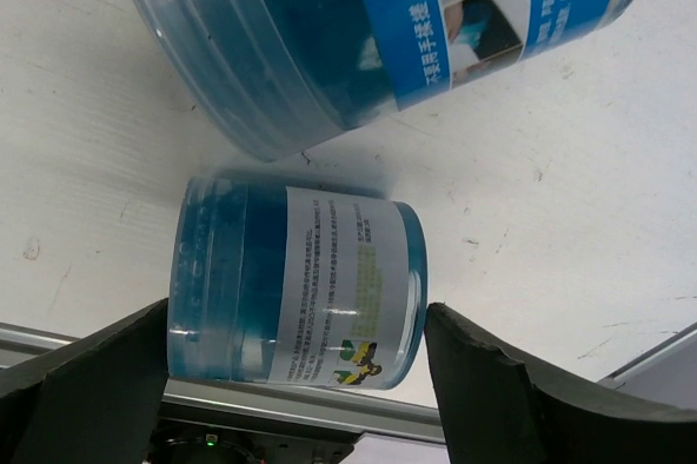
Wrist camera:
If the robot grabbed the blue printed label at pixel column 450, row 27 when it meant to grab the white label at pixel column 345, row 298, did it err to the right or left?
right
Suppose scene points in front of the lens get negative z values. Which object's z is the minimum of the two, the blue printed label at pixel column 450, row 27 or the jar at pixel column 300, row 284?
the jar
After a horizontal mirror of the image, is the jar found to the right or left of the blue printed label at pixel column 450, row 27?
right
